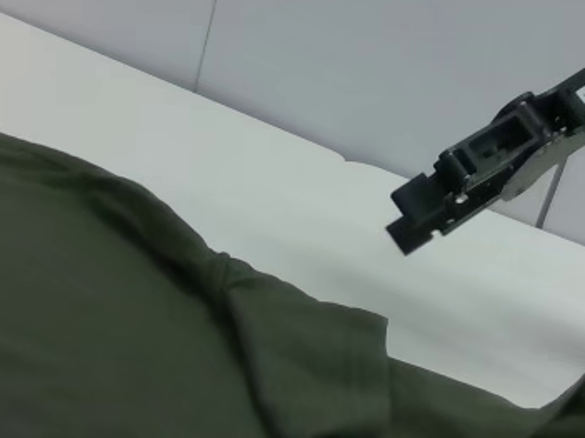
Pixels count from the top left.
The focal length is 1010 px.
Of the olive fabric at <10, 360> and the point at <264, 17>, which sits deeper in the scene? the point at <264, 17>
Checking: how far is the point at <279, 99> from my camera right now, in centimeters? approximately 100.0 cm
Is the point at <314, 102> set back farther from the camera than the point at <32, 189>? yes
